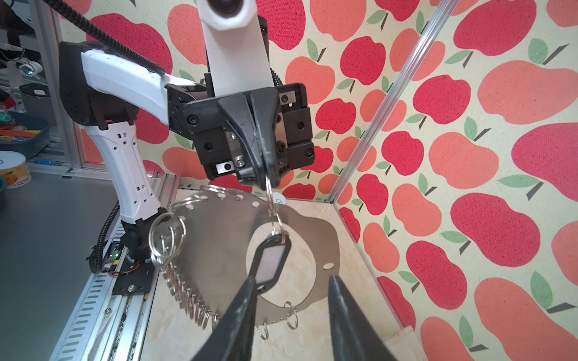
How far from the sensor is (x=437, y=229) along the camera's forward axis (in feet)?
2.087

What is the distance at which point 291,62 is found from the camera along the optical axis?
26.18 inches

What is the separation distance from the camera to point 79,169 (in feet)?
2.130

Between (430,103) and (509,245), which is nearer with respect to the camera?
(509,245)

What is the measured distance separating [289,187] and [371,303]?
537 millimetres

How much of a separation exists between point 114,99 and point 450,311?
0.933 m

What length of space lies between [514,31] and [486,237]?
1.723ft

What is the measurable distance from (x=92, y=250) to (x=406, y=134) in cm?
101.9

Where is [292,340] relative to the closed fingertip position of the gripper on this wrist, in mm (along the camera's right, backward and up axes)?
(1, -416, -347)

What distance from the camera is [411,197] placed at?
72.6 cm

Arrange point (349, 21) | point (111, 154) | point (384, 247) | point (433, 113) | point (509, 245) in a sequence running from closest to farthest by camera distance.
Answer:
point (111, 154)
point (509, 245)
point (349, 21)
point (433, 113)
point (384, 247)

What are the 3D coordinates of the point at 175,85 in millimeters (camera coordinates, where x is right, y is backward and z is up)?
(-156, -270, 109)

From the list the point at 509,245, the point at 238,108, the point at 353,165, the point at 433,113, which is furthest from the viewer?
the point at 353,165

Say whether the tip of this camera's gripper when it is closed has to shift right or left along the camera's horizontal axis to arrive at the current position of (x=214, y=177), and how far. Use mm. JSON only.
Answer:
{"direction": "left", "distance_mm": 69}

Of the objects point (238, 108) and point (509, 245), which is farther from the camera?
point (509, 245)

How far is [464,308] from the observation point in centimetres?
55.0

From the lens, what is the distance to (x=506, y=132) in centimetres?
53.0

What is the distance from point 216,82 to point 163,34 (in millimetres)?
552

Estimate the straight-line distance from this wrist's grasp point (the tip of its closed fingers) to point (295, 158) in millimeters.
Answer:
107

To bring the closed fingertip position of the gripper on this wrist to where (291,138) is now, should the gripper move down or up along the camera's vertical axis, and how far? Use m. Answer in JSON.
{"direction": "up", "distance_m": 0.078}

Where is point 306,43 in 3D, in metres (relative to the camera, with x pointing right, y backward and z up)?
(0.046, -0.644, 0.384)

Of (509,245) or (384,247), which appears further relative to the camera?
(384,247)

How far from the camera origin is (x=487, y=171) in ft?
1.816

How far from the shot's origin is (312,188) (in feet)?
3.379

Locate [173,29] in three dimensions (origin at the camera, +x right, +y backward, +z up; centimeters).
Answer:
(-32.0, -54.5, 36.1)

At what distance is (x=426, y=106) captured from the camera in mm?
725

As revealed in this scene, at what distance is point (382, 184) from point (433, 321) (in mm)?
443
